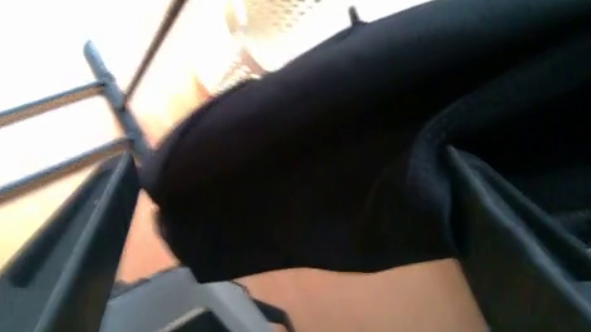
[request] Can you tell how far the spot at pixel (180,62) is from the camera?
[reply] 124.2 cm
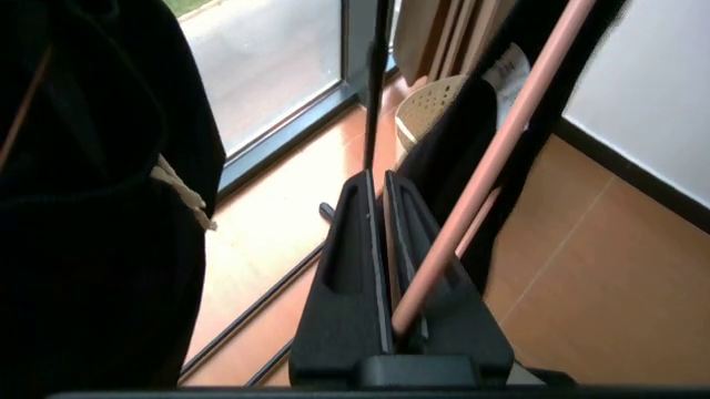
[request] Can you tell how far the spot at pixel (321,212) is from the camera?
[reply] 130.4 cm
